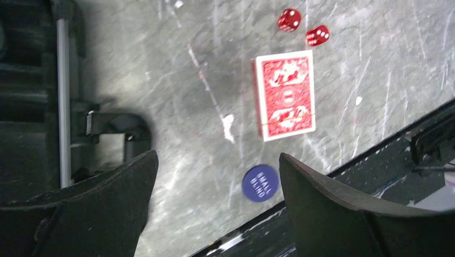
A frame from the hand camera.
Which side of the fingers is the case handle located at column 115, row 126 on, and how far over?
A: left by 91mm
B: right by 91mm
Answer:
A
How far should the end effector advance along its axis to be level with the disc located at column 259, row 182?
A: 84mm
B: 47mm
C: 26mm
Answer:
B
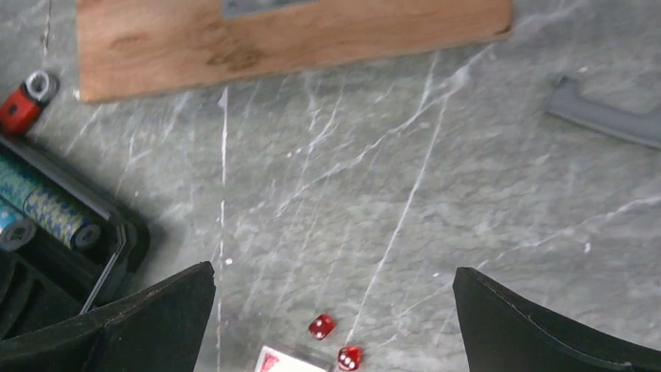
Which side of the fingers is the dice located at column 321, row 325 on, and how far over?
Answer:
left by 18mm
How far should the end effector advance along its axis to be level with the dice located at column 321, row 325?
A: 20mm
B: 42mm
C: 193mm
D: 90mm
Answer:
D
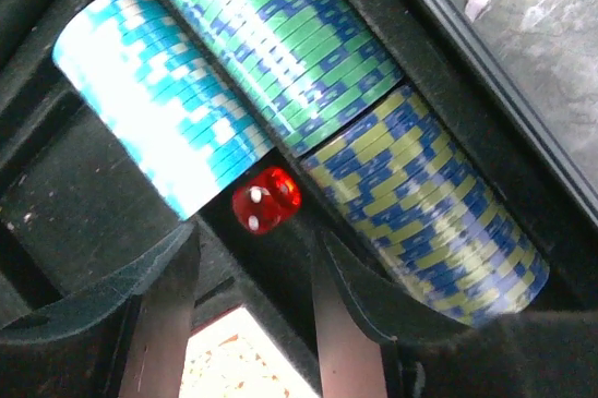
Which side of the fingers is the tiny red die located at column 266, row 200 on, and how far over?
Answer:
right by 4mm
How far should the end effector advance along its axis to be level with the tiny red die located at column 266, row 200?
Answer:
16mm
